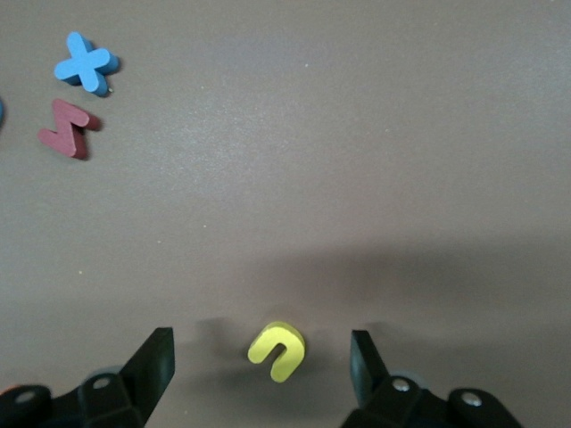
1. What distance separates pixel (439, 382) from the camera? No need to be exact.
7 in
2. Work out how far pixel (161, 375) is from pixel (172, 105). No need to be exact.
5 in
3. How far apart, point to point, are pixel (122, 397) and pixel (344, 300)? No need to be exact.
4 in
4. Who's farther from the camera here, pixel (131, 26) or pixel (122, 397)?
pixel (131, 26)
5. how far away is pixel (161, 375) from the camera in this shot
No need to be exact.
5 in
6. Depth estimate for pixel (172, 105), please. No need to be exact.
7 in
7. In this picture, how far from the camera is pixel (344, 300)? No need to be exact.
7 in
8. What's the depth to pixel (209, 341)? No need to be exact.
7 in
